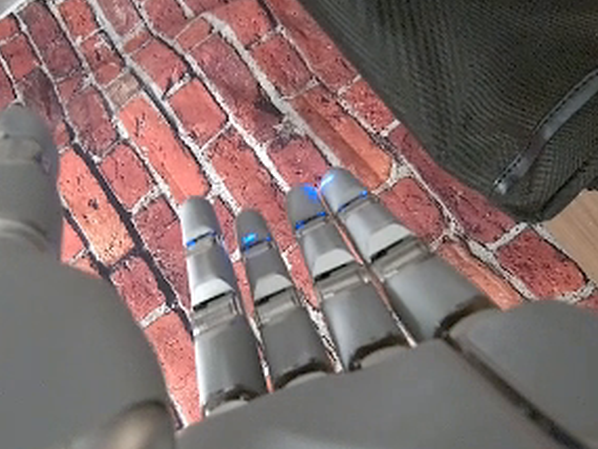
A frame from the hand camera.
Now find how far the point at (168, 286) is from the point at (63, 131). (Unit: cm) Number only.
31

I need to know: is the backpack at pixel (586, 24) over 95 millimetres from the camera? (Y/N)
Y

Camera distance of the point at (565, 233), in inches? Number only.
22

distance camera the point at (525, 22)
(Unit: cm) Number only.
24

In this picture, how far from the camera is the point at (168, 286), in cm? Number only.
62

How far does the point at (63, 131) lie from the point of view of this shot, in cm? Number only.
72

